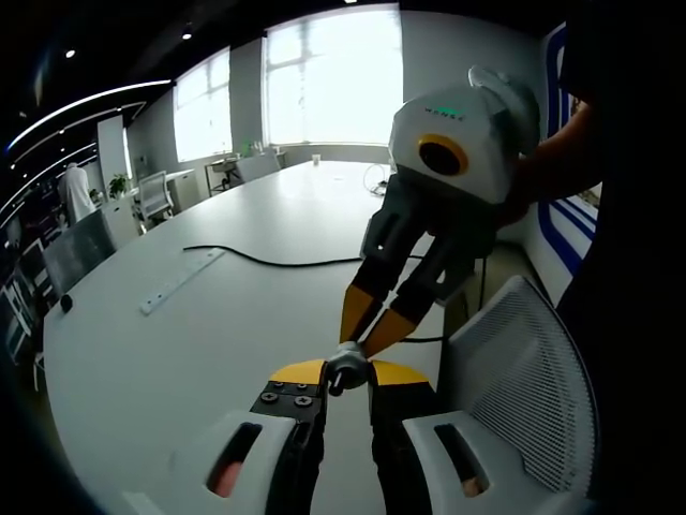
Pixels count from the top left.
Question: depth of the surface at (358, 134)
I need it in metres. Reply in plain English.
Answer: Relative to the camera, the surface at (358, 134) sits at a depth of 2.327 m.

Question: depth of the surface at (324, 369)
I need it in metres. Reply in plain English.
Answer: Relative to the camera, the surface at (324, 369) sits at a depth of 0.101 m.

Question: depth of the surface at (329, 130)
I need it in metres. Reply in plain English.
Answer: Relative to the camera, the surface at (329, 130) sits at a depth of 2.413 m.

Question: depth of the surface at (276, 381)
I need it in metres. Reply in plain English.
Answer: Relative to the camera, the surface at (276, 381) sits at a depth of 0.081 m.

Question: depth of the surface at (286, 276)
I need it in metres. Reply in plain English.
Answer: Relative to the camera, the surface at (286, 276) sits at a depth of 0.490 m.

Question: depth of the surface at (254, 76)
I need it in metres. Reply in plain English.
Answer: Relative to the camera, the surface at (254, 76) sits at a depth of 2.258 m.

